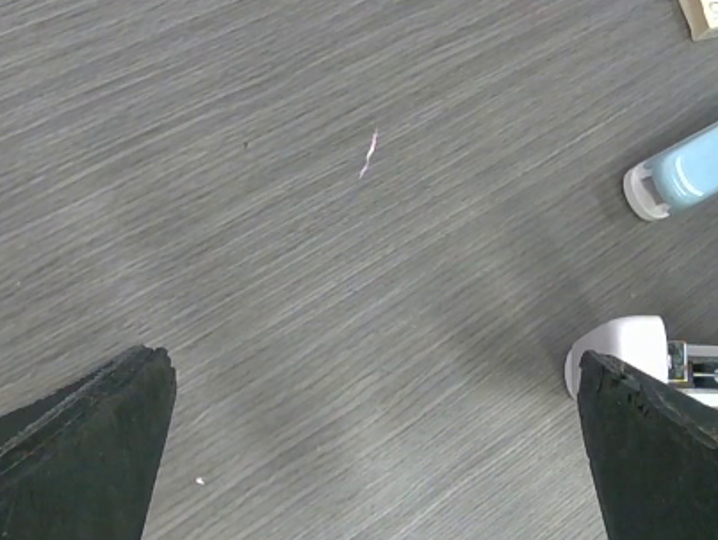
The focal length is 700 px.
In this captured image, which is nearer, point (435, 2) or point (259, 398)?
point (259, 398)

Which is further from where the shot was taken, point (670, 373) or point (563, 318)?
point (563, 318)

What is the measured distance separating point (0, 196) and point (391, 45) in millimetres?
183

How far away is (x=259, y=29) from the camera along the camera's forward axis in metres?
0.322

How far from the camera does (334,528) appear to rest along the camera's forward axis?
28.9 cm

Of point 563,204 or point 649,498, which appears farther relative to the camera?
point 563,204

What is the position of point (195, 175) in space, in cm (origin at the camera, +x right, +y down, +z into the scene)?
(-7.0, -4.0, 30.4)

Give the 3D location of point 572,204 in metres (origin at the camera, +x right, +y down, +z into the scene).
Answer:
(0.105, -0.032, 0.340)

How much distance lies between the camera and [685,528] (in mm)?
96

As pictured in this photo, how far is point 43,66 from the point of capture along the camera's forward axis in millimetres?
298

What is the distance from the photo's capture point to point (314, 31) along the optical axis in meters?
0.327

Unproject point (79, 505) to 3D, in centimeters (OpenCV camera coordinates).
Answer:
(-4.2, 3.5, 10.5)

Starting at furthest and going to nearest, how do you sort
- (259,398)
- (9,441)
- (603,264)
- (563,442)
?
(603,264) → (563,442) → (259,398) → (9,441)

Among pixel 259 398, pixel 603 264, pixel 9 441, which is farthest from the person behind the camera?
pixel 603 264

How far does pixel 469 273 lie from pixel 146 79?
0.545 feet

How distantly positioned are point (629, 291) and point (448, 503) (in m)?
0.136

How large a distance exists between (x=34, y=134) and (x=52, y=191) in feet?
0.083

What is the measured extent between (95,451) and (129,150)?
212mm

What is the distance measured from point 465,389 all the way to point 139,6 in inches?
8.76

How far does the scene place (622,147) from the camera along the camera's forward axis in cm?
35.2

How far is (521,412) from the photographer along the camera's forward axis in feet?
1.035

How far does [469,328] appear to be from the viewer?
1.042ft

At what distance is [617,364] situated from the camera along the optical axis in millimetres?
128
